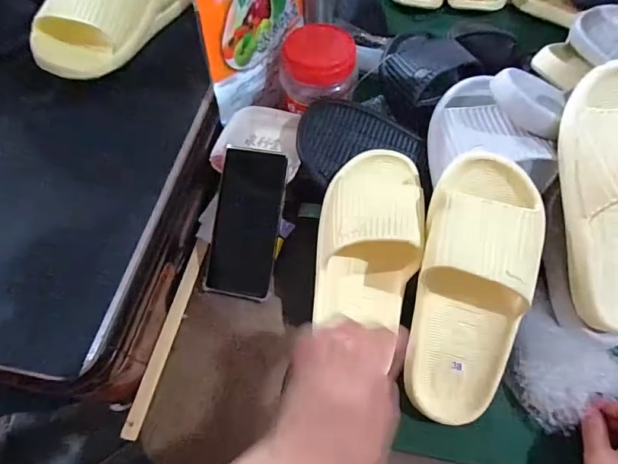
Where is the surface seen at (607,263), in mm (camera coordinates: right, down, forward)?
(287, 30, 382)

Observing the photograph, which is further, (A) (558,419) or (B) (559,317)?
(B) (559,317)

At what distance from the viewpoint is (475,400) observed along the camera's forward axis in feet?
1.211

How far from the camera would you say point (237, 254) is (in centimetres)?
45.3

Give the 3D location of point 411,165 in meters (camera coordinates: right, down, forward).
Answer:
(0.115, -0.074, 0.444)

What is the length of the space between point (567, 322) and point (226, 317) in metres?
0.357

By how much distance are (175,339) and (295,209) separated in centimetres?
20.8

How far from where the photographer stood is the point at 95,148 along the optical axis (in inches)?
19.25

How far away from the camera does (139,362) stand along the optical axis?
412mm

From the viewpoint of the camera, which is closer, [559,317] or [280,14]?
[559,317]

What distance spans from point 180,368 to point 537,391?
0.357m

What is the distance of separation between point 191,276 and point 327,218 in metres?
0.176

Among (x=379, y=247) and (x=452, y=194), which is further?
(x=379, y=247)

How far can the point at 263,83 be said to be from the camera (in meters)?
0.513

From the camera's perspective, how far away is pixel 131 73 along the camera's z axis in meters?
0.475

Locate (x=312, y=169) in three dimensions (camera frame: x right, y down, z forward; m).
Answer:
(0.004, -0.070, 0.446)

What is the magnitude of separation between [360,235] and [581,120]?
0.233 meters

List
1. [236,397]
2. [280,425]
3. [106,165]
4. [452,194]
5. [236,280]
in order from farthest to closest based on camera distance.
[106,165], [236,280], [236,397], [452,194], [280,425]

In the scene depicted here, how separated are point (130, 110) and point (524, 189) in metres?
0.448

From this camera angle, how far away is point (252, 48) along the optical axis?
45.6cm

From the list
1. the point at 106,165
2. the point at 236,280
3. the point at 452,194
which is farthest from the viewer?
the point at 106,165

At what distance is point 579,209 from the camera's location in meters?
0.372

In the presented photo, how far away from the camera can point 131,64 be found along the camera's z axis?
1.546 ft
